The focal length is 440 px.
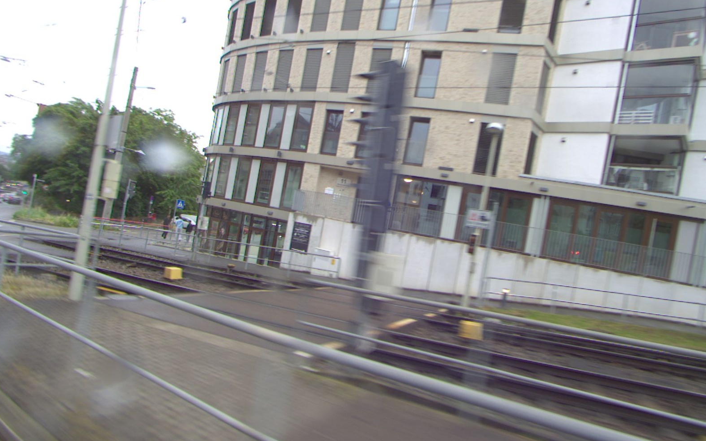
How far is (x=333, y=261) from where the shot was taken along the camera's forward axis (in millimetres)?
17962

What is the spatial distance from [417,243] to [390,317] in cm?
746

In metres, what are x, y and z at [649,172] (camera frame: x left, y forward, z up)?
(-13.10, 18.92, 2.06)

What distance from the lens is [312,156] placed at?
2138 cm

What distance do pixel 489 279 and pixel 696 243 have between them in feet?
28.9

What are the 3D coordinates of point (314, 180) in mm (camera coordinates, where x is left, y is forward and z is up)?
(1816, 21325, 1814)

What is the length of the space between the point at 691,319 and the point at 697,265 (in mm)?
3078

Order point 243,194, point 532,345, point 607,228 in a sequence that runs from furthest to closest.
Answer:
point 607,228 → point 243,194 → point 532,345

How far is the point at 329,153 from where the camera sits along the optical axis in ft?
69.4

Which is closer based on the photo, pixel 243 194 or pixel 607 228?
pixel 243 194

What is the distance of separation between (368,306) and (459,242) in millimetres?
14160

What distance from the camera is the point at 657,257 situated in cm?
1408

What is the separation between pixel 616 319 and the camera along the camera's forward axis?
13.6 meters

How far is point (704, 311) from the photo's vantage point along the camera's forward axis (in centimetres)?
1354

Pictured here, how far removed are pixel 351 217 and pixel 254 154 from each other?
628cm

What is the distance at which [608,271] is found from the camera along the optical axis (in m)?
16.4

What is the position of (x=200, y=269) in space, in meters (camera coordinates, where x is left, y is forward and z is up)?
(5.56, 16.38, -1.75)

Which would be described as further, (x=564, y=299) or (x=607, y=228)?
(x=607, y=228)

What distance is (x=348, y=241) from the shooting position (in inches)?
709

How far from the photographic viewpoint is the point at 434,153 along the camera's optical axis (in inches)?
747

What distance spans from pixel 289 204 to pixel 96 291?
1408 cm

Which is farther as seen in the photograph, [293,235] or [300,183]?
[300,183]

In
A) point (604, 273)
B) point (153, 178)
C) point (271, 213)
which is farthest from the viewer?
point (153, 178)
